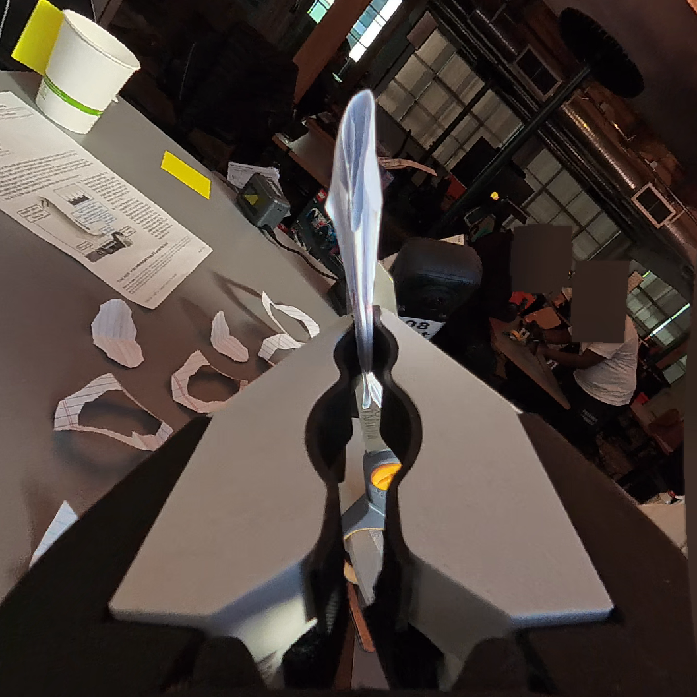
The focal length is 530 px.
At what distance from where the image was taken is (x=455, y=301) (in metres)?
0.289

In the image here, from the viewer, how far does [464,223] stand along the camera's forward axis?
11.059ft

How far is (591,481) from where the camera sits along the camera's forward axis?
0.080 metres

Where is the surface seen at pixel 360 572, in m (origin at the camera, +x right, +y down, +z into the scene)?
(0.010, 0.149, 0.347)

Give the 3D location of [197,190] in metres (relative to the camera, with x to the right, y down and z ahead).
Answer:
(-0.224, -0.236, 0.823)

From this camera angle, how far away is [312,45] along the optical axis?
3.773 metres

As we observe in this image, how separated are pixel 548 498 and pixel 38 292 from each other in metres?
0.464

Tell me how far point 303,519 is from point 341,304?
2.596 ft

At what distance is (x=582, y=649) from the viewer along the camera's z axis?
0.192 ft

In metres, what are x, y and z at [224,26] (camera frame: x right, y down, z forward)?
(-1.108, -2.943, 5.029)

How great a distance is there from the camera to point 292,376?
0.351 ft

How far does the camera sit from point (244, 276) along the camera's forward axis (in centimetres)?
72.2

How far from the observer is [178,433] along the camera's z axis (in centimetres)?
9.4

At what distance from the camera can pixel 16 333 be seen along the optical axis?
39.7 cm
